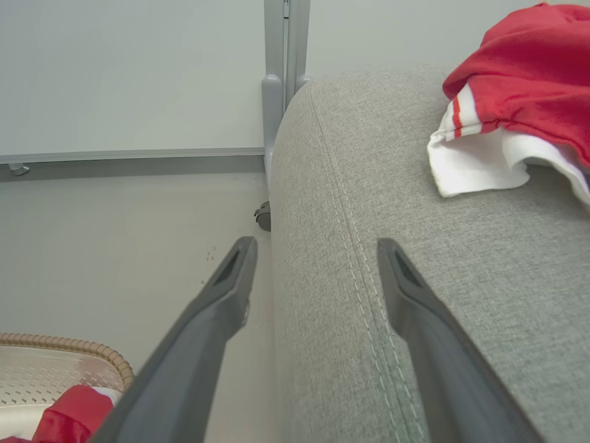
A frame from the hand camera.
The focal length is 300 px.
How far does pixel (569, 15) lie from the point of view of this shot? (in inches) 7.3
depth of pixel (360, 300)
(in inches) 5.7
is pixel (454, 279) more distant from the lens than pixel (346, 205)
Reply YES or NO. NO
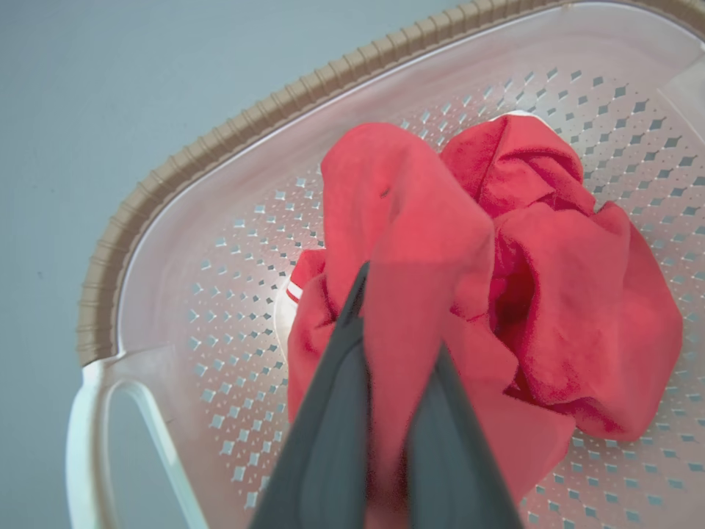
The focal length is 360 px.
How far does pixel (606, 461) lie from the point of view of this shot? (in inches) 7.8
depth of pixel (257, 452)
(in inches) 6.9
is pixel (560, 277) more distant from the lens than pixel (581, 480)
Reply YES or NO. NO
